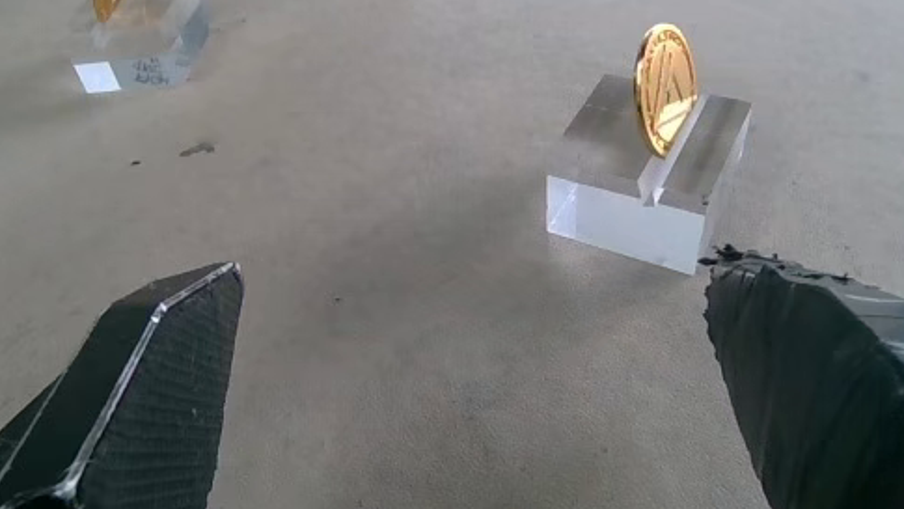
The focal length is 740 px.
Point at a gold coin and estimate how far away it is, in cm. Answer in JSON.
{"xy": [664, 77], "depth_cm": 14.1}
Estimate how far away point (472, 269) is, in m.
0.15
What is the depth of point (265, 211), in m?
0.17
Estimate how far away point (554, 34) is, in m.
0.21
